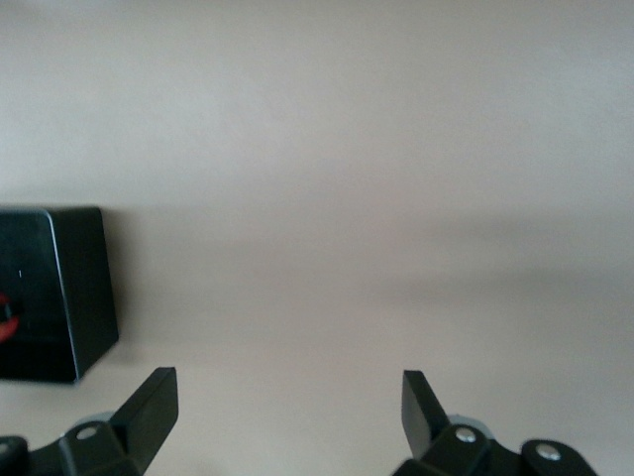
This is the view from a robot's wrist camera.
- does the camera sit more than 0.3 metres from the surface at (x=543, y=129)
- yes
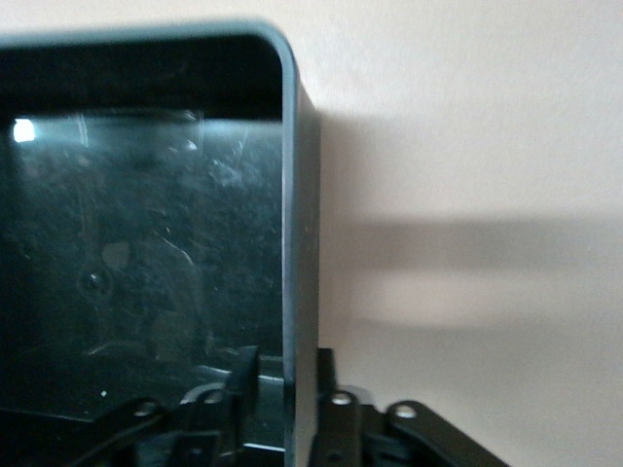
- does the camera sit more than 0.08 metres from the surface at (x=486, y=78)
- yes
